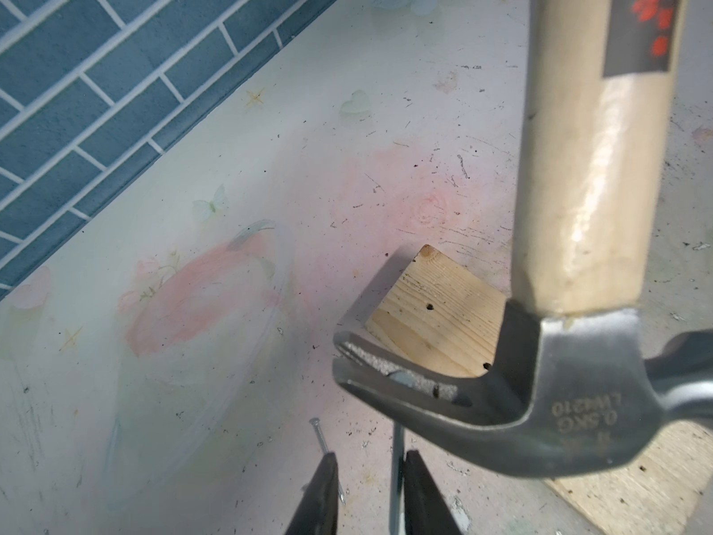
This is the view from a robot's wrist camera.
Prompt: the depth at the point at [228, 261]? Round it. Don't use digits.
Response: thirty-one centimetres

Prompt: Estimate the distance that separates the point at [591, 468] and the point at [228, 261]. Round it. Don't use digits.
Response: thirty-one centimetres

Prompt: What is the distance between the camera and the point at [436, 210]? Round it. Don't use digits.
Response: twenty-eight centimetres

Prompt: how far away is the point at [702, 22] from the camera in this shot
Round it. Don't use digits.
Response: twenty-nine centimetres

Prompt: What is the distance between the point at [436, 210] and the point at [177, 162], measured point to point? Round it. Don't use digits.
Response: thirty-one centimetres

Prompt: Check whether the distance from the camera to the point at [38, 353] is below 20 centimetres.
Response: no

